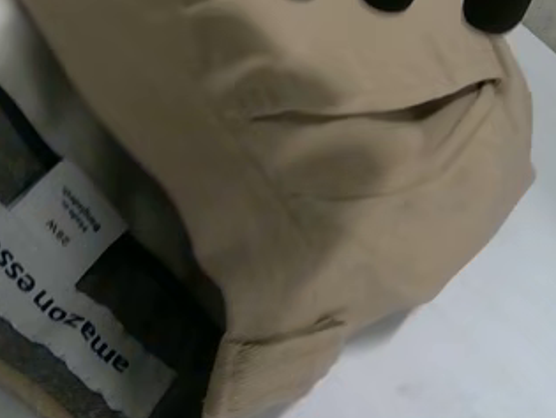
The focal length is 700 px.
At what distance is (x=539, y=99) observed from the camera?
0.520 meters

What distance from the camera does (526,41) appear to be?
663 mm

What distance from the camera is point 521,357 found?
0.826 feet

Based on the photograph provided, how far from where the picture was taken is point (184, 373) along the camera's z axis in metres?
0.154

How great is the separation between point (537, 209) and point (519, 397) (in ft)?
0.483

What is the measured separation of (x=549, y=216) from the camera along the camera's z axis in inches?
14.29

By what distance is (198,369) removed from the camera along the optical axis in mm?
156

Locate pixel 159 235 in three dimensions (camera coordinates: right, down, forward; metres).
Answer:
(-0.030, 0.007, 0.175)

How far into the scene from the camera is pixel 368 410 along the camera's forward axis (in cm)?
18.4

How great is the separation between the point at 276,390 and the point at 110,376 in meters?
0.039

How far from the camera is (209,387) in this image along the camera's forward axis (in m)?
0.151

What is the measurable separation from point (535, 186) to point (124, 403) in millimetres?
295

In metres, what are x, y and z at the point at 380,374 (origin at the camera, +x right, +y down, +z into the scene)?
(0.028, 0.046, 0.198)

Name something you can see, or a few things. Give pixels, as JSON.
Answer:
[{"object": "shorts", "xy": [320, 122]}, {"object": "white label", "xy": [18, 265]}]
